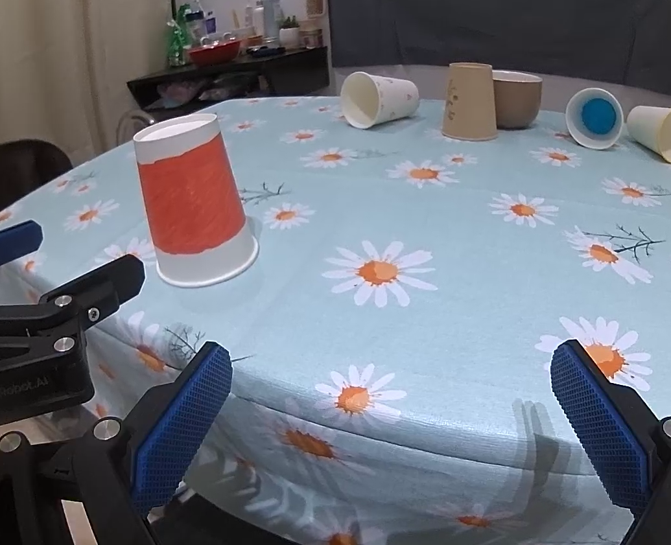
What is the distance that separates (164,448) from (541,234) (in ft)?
0.83

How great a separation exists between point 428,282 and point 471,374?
0.07m

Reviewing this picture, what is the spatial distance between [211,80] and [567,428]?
1276mm

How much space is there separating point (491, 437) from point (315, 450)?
86mm

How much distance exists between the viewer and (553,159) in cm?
35.8

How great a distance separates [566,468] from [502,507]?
42 millimetres

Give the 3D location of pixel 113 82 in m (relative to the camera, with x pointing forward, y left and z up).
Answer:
(1.117, 0.803, 0.627)

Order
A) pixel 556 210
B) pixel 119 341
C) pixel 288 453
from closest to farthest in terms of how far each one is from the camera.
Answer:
pixel 288 453 → pixel 119 341 → pixel 556 210

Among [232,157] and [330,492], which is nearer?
[330,492]

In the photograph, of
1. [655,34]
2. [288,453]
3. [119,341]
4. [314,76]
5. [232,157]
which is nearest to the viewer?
[288,453]

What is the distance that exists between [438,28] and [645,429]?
46.60 inches

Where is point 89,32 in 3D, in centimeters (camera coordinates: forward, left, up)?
(95.0, 85.0, 74.6)

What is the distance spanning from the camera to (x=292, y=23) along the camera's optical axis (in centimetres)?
112.3

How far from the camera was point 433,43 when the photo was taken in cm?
99.4

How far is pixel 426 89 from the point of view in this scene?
3.561 ft

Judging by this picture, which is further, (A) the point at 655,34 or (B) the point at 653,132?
(A) the point at 655,34

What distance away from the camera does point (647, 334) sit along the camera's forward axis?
156 mm

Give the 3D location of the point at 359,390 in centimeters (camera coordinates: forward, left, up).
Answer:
(16.1, -0.9, -4.9)

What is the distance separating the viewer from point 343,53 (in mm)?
1137

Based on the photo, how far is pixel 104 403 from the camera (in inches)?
11.03

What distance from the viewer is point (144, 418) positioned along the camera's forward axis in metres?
0.08

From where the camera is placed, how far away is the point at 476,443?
138mm

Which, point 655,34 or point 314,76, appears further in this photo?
point 314,76
